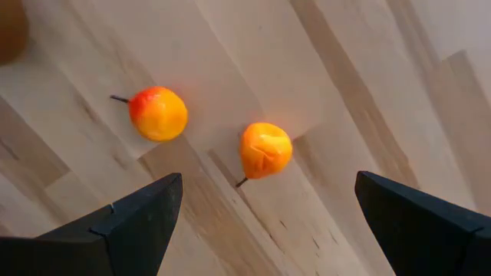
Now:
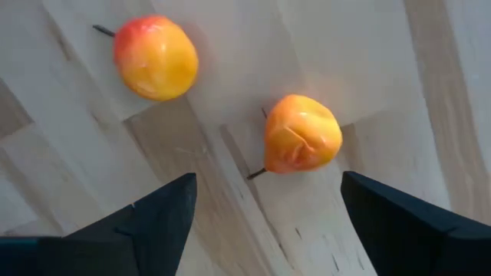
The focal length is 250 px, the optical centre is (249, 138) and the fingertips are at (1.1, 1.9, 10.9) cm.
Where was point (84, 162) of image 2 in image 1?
[110, 194]
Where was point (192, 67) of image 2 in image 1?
[184, 116]
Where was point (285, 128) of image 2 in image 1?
[250, 146]
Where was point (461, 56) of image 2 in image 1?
[364, 80]
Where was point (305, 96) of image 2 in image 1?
[264, 123]
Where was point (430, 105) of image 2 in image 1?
[353, 115]
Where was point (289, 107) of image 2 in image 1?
[253, 131]
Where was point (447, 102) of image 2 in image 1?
[364, 111]
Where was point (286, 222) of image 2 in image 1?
[272, 217]
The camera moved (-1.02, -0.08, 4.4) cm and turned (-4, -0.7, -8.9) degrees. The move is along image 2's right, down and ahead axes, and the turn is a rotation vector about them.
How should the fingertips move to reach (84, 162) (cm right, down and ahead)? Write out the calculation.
Same point in image 1: (110, 194)
Lens distortion: small
With the camera's turn undone = (110, 194) rotated by (4, 0.7, 8.9) degrees = (110, 154)
Shift in x = 110 - 84 = 26 px
Pixels from centre = 110 - 249 = -139 px
Depth = (focal length · move right - pixels from centre · move ahead) / shift = (250 · (-1.02) - (-139) · 4.4) / 26 = (-255 - (-611.6)) / 26 = 356.6 / 26 = 13.7 cm
Right of the camera ≈ -9.2 cm
Down from the camera ≈ 1.4 cm
Offset = (right, down, depth) - fingertips = (-9.2, 1.4, 13.7) - (1.1, 1.9, 10.9) = (-10.3, -0.5, 2.8) cm
Would the fingertips close on that exact spot? no
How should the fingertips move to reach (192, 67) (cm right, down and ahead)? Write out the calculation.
Same point in image 1: (184, 116)
Lens distortion: small
With the camera's turn undone = (184, 116) rotated by (4, 0.7, 8.9) degrees = (192, 89)
Shift in y = 89 - 67 = 22 px
Pixels from centre = 89 - 138 = -49 px
Depth = (focal length · move down - pixels from centre · move ahead) / shift = (250 · (-0.08) - (-49) · 4.4) / 22 = (-20 - (-215.6)) / 22 = 195.6 / 22 = 8.9 cm
Right of the camera = (x - centre x) · depth / focal length = (192 - 249) · 8.9 / 250 = -2.0 cm
Down from the camera = (y - centre y) · depth / focal length = (67 - 138) · 8.9 / 250 = -2.5 cm
Offset = (right, down, depth) - fingertips = (-2.0, -2.5, 8.9) - (1.1, 1.9, 10.9) = (-3.1, -4.4, -2.0) cm
Would the fingertips close on that exact spot? no
